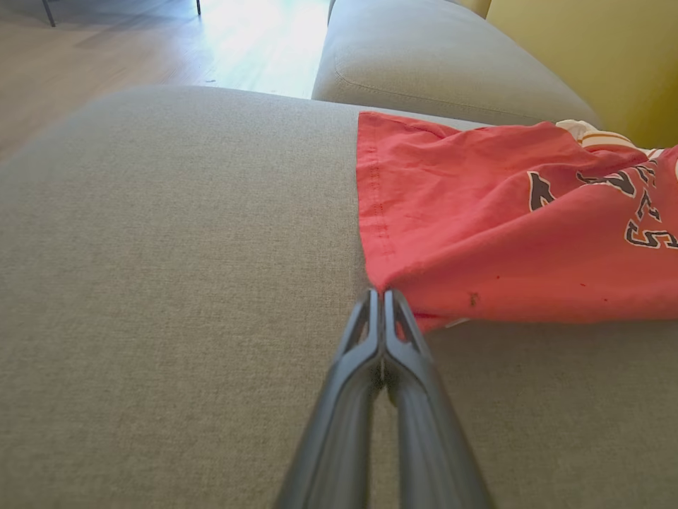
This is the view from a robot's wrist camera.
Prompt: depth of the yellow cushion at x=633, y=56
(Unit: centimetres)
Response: about 57.9 cm

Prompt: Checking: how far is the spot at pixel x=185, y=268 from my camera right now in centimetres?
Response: about 20.0 cm

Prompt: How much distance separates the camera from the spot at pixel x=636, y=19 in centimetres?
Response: about 57.7 cm

